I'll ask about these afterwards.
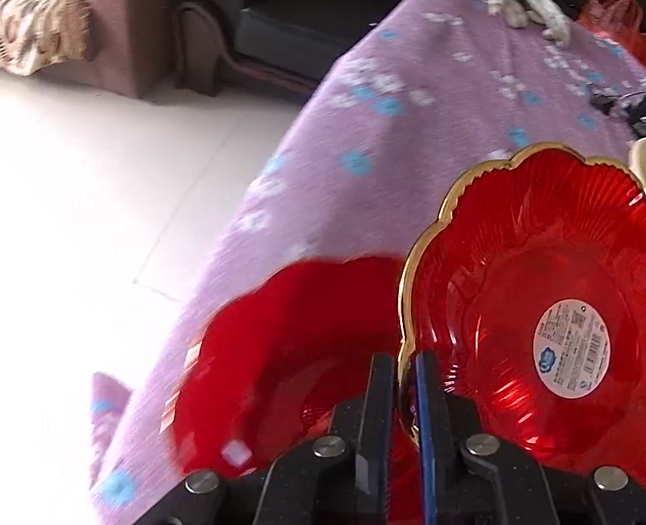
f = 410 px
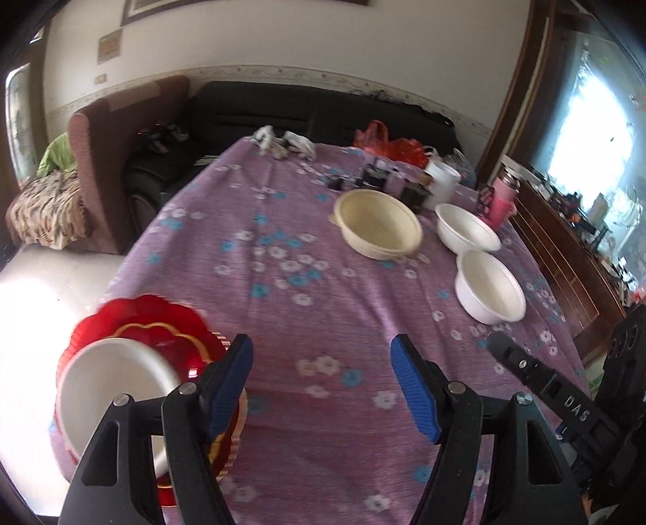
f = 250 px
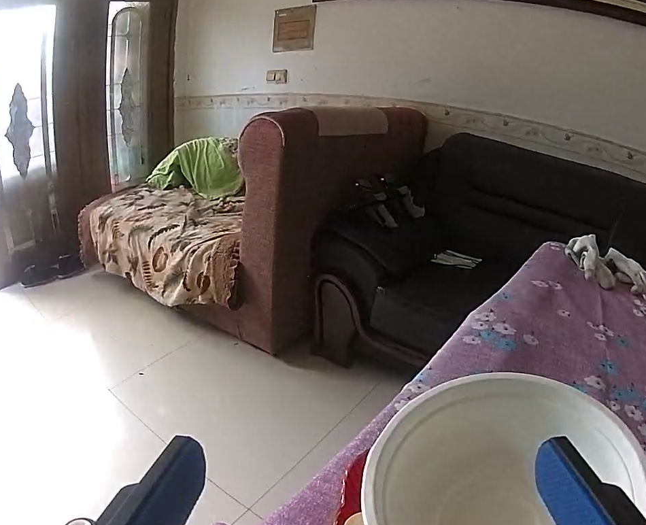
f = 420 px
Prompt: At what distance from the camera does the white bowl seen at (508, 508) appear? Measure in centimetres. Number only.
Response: 19.5

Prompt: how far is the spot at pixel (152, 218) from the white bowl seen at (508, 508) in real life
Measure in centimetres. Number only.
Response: 207.4

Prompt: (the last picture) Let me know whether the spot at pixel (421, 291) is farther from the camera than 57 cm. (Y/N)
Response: Y

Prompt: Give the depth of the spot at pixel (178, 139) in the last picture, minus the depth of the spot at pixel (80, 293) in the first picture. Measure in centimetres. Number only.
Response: 219.9

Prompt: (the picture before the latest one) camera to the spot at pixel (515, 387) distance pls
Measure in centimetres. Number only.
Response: 25.8

